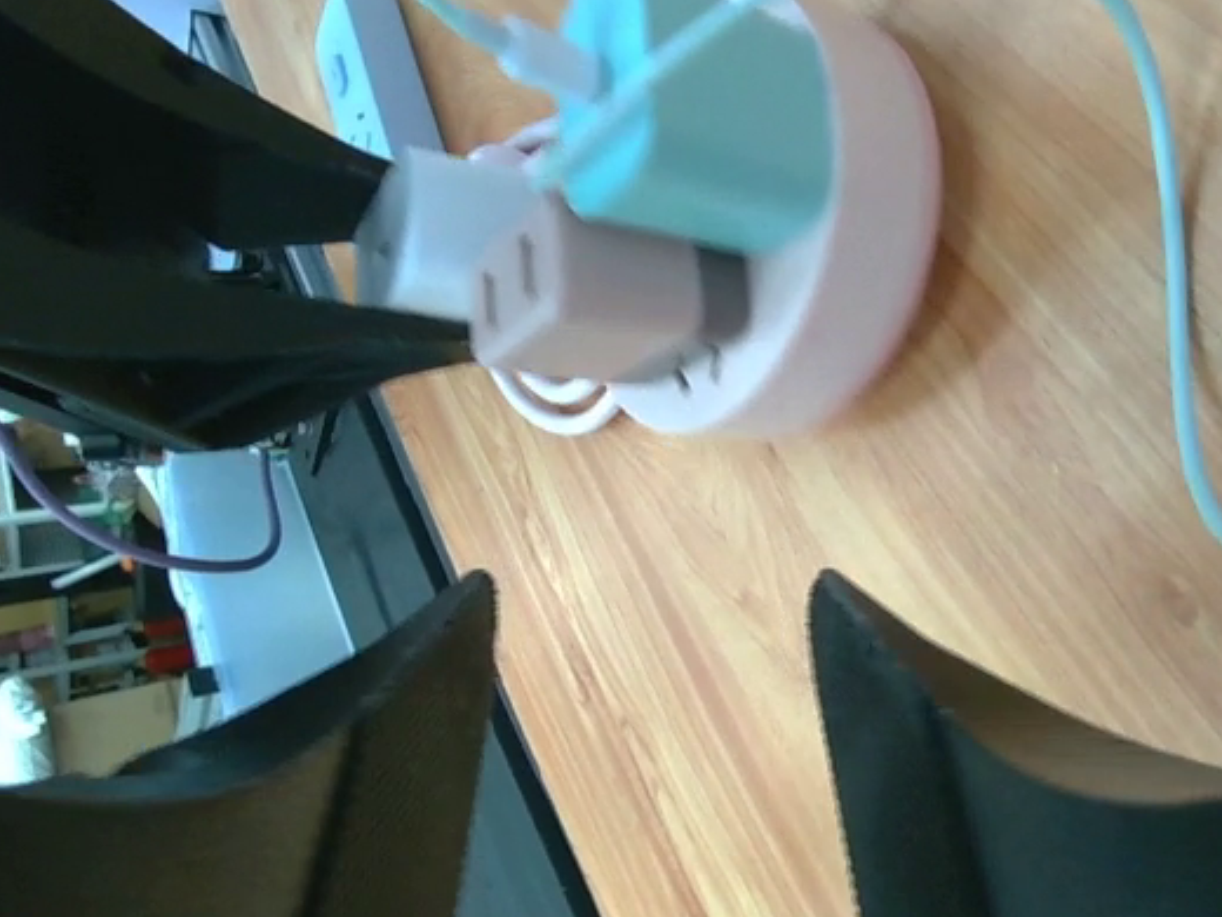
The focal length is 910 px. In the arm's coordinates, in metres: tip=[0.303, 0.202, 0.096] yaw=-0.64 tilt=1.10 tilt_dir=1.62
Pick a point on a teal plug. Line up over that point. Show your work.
Teal plug: at (722, 161)
Going straight down, the gripper lands at: (956, 539)
Offset right in the image ~ -0.002 m
Offset up in the image ~ 0.072 m
Image right, in the arm's axes = (cos(yaw), sin(yaw)) = (cos(-0.64), sin(-0.64)) = (0.802, -0.597)
Image up, in the arm's axes = (-sin(yaw), cos(yaw)) = (0.597, 0.802)
Move = offset right * image right + offset up * image up = -0.002 * (0.802, -0.597) + 0.072 * (0.597, 0.802) = (0.041, 0.059) m
New position = tip + move = (0.303, 0.202) + (0.041, 0.059) = (0.344, 0.261) m
Length of the move = sqrt(0.041**2 + 0.059**2) = 0.072 m
Lined up before moving (within 0.02 m)? 0.072 >= 0.02, so no
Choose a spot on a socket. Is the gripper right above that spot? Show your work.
Socket: at (367, 57)
Going straight down, the gripper lands at: (956, 539)
Offset right in the image ~ -0.268 m
Offset up in the image ~ 0.169 m
Image right, in the arm's axes = (cos(yaw), sin(yaw)) = (cos(-0.64), sin(-0.64)) = (0.802, -0.597)
Image up, in the arm's axes = (-sin(yaw), cos(yaw)) = (0.597, 0.802)
Move = offset right * image right + offset up * image up = -0.268 * (0.802, -0.597) + 0.169 * (0.597, 0.802) = (-0.114, 0.296) m
New position = tip + move = (0.303, 0.202) + (-0.114, 0.296) = (0.189, 0.498) m
Length of the move = sqrt((-0.114)**2 + 0.296**2) = 0.317 m
Lined up (within 0.02 m)? 0.317 >= 0.02, so no
